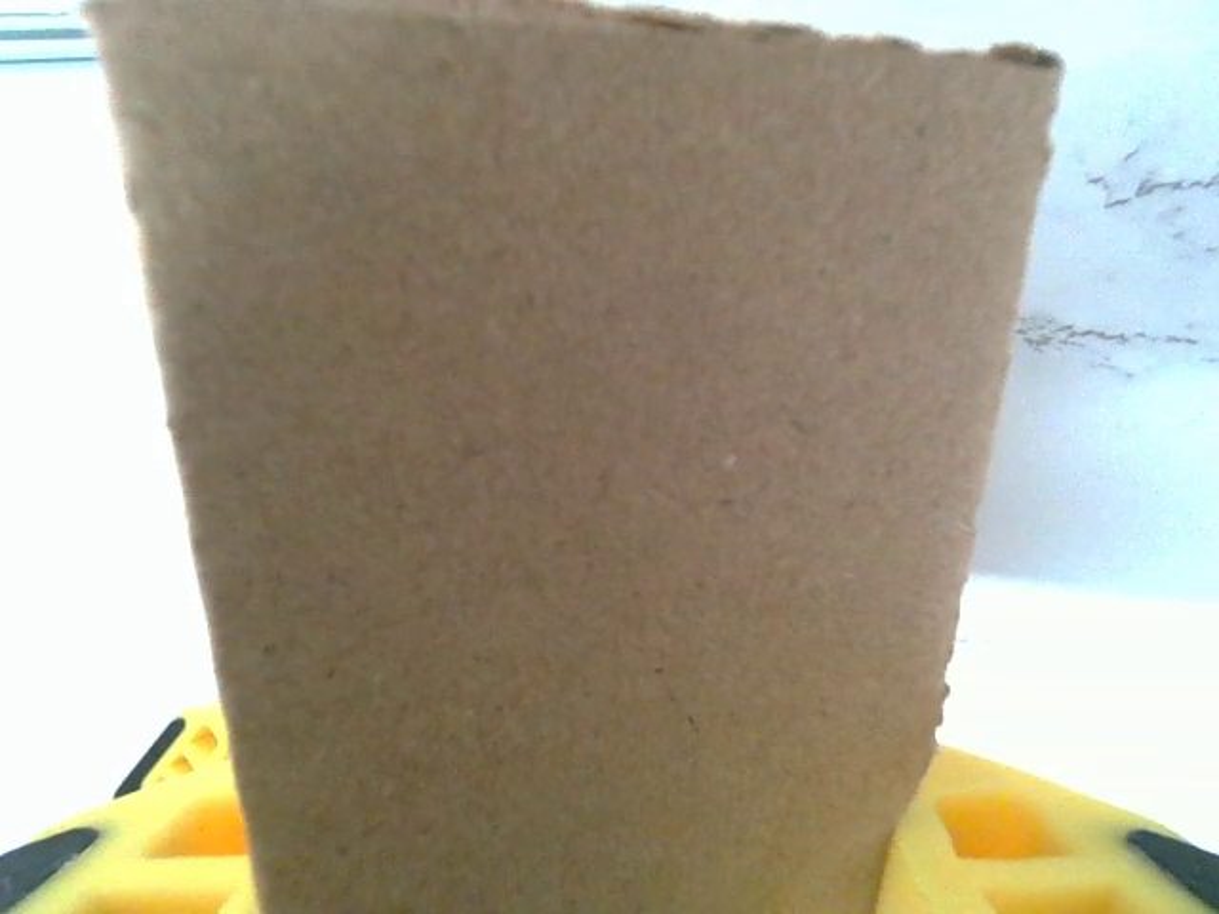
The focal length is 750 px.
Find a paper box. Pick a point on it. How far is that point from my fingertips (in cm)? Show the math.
Where the fingertips would meet: pixel (613, 752), depth ≈ 9.3 cm
Paper box: pixel (572, 476), depth ≈ 5.2 cm
Ahead = object depth − fingertip depth = 5.2 − 9.3 = -4.1 cm
Right of the fingertips ≈ -0.3 cm
Down from the fingertips ≈ -3.5 cm
Distance = √(ahead² + right² + down²) = √((-4.1)² + (-0.3)² + (-3.5)²) = 5.4 cm
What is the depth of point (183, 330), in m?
0.044
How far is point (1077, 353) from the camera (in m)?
0.139
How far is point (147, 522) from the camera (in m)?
0.659
